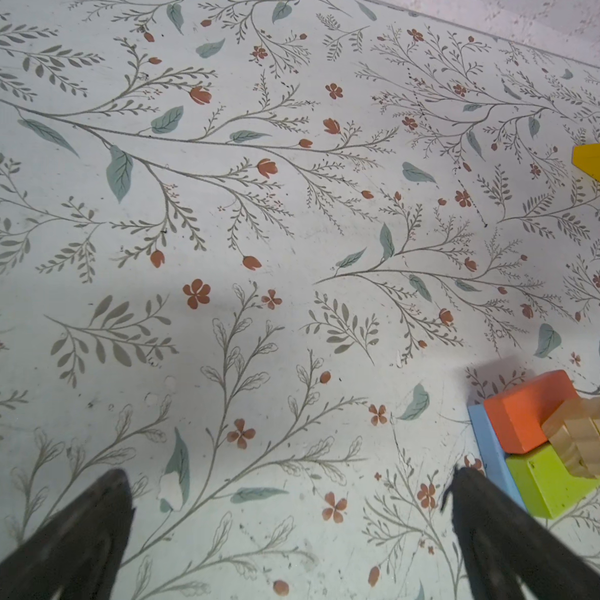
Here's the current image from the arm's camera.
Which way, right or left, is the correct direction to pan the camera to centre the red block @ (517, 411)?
right
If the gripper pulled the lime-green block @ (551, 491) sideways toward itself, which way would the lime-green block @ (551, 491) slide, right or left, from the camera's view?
left
